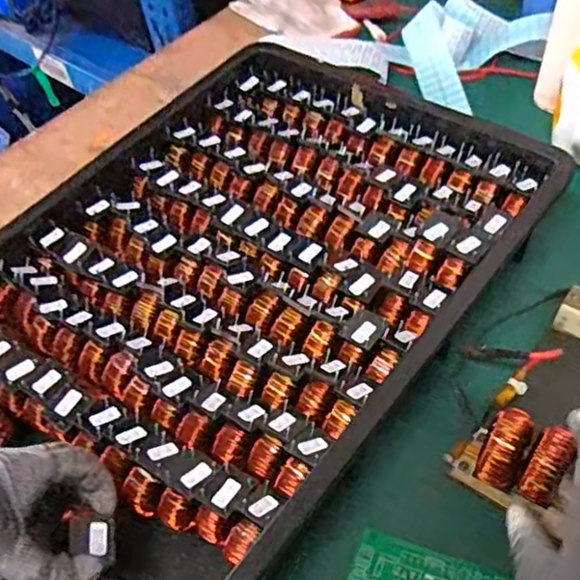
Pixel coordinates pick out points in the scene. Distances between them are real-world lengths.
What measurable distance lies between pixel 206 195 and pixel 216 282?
105mm

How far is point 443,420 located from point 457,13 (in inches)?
22.05

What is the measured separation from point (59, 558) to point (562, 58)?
64.8 cm

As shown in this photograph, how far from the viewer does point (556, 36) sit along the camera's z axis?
0.675 m

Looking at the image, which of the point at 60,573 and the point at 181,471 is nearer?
the point at 60,573

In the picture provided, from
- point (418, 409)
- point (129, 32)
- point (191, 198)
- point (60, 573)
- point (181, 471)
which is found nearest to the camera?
point (60, 573)

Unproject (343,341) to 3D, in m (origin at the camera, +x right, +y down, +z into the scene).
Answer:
(0.043, 0.044, 0.480)

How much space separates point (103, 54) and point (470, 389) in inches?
42.78

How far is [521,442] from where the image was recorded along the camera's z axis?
0.399 m

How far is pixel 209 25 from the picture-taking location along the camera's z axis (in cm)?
93.0

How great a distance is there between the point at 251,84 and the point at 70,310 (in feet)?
1.059

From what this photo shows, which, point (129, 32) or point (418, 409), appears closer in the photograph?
point (418, 409)

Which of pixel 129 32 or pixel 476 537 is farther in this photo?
pixel 129 32

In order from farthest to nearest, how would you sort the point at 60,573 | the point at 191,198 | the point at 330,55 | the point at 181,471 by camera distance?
the point at 330,55
the point at 191,198
the point at 181,471
the point at 60,573

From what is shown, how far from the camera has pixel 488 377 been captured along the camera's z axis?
479mm

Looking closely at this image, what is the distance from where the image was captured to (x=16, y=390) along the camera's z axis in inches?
18.74

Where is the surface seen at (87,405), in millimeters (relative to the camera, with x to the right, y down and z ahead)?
(-149, 90, 459)

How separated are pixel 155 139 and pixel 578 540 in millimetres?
526

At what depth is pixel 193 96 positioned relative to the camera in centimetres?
68.2

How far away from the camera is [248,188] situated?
0.612 metres

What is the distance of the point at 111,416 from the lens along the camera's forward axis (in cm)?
45.1

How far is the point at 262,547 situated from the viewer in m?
0.350

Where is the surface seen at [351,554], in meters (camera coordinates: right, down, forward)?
(0.045, 0.192, 0.414)
